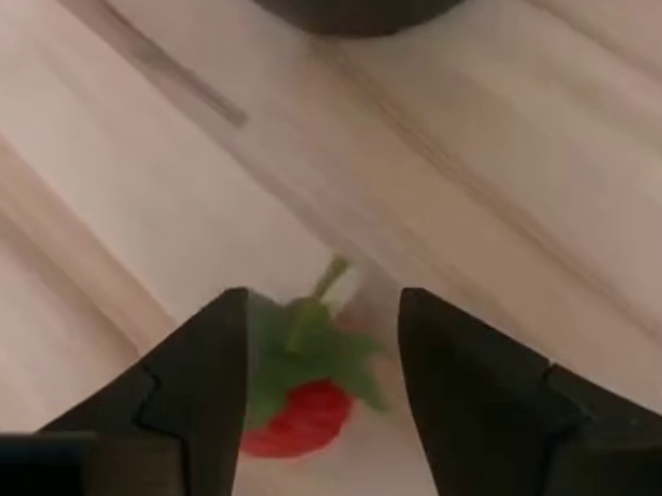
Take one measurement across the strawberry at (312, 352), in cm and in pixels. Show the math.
Real size ≈ 3.6 cm
Edges: (312, 294), (312, 451)
Size in pixels = 451 − 294 = 157 px
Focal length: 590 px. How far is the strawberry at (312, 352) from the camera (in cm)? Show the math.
Distance = focal length × real size ÷ size in pixels = 590 × 3.6 ÷ 157 = 13.5 cm
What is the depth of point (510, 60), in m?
0.13
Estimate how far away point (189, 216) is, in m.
0.16
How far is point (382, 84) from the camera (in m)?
0.14
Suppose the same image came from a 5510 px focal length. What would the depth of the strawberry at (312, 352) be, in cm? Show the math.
Distance = focal length × real size ÷ size in pixels = 5510 × 3.6 ÷ 157 = 126.3 cm
